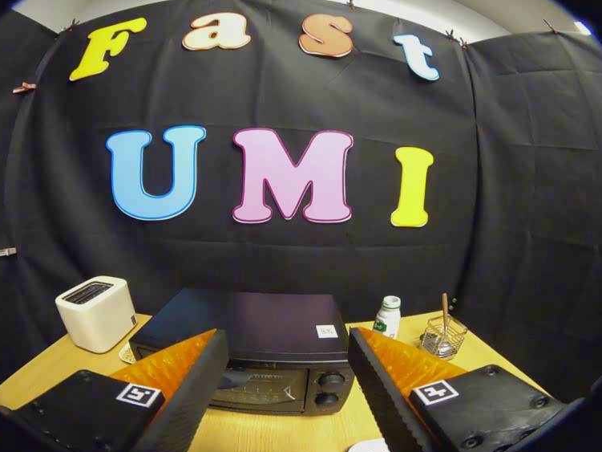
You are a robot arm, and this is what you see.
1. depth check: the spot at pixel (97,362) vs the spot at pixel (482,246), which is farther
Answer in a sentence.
The spot at pixel (482,246), it's more distant.
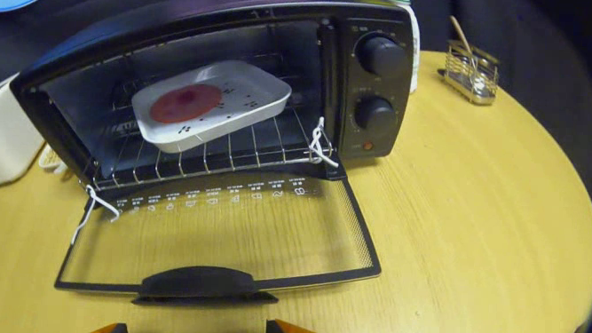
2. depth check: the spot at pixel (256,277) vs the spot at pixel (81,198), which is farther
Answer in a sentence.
The spot at pixel (81,198), it's more distant.
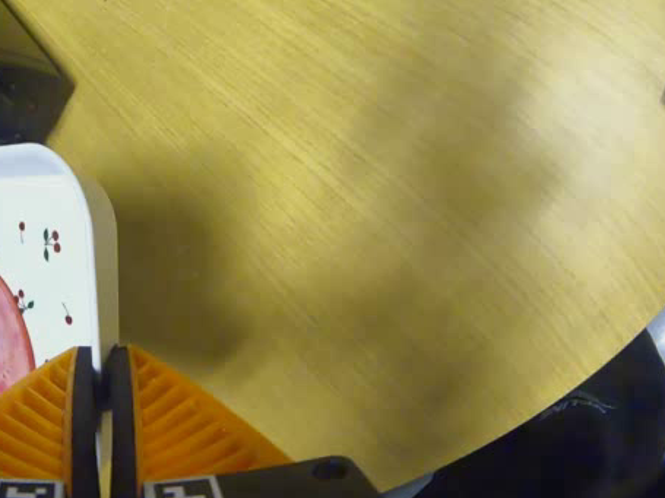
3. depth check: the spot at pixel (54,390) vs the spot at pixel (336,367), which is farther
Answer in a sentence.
The spot at pixel (336,367), it's more distant.
